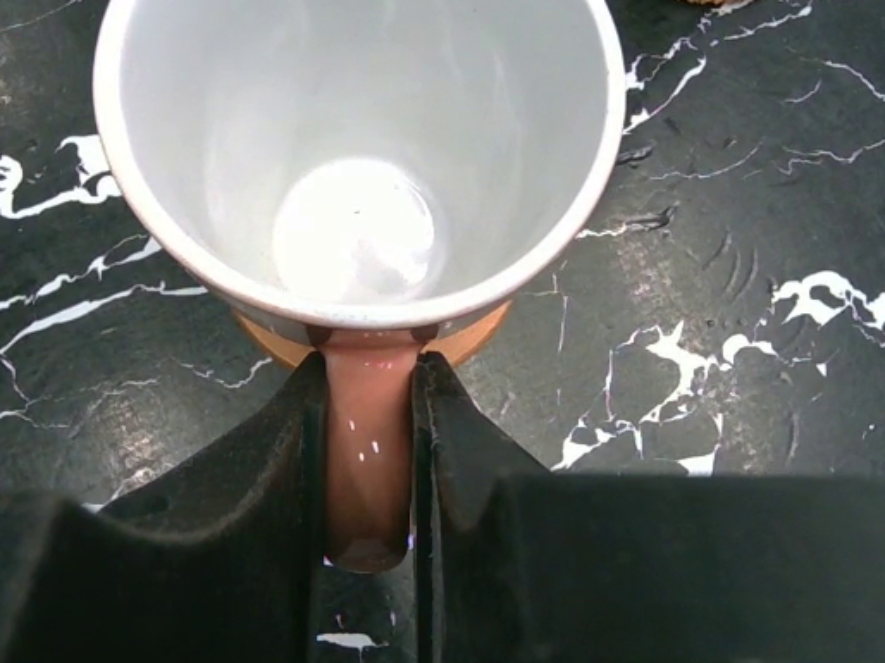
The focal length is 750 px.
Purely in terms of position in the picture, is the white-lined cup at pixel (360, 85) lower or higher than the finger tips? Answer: higher
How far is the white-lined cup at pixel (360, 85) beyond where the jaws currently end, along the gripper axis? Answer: 5.2 centimeters
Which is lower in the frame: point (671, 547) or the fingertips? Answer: point (671, 547)
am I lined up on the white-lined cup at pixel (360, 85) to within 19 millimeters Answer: nope
